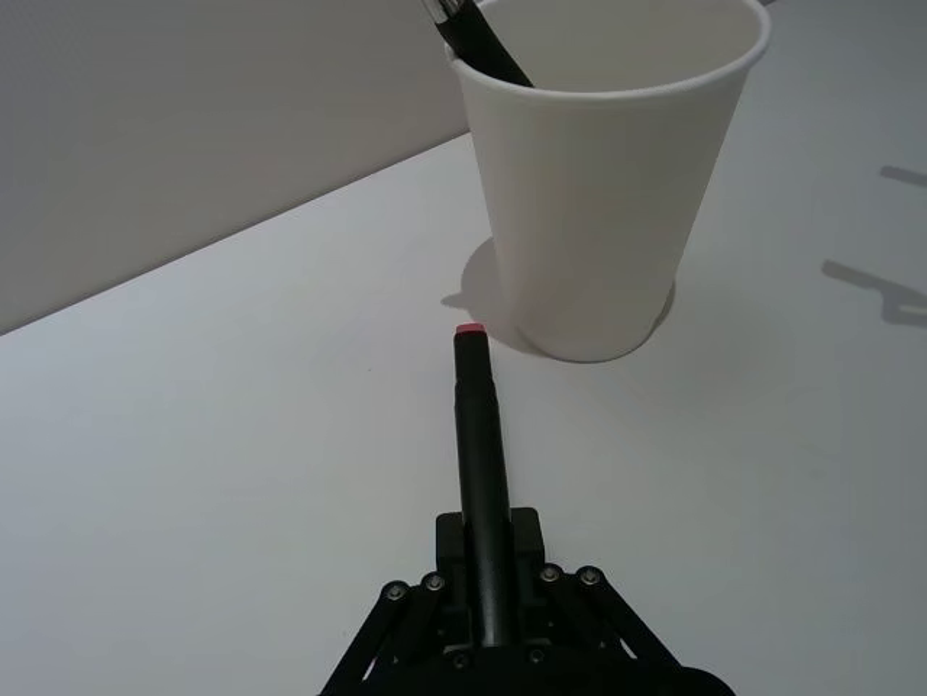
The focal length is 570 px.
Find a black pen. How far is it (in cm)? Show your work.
Pixel: (478, 38)
Edges: (458, 56), (493, 32)
Span in pixels = √((493 - 458)² + (56 - 32)²) = 42 px
Real span ≈ 1.1 cm
Depth = focal length · real span / span in pixels = 570 · 1.1 / 42 = 14.9 cm
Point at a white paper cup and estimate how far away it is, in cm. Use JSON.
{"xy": [610, 173], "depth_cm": 15.2}
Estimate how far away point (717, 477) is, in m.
0.191
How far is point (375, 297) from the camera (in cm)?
26.3
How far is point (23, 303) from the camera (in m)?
0.275
